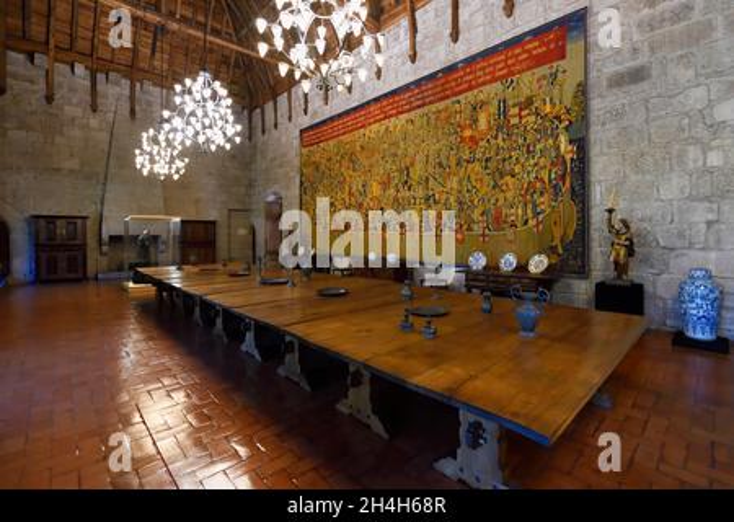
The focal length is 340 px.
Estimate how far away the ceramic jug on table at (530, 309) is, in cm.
177.2
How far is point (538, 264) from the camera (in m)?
4.402
